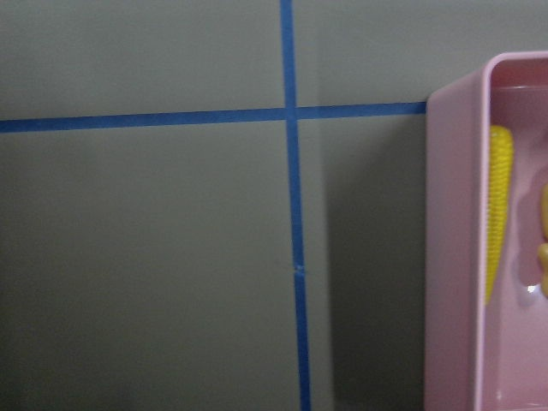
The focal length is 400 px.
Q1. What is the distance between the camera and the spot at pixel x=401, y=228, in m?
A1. about 0.348 meters

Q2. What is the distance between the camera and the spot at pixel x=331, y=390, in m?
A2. about 0.370 meters

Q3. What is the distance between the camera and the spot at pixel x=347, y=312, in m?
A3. about 0.359 meters

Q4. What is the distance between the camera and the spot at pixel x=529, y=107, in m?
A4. about 0.332 meters

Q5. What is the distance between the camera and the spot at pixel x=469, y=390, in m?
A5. about 0.269 meters

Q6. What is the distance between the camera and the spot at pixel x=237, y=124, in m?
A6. about 0.328 meters

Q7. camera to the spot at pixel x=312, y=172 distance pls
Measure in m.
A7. about 0.337 meters

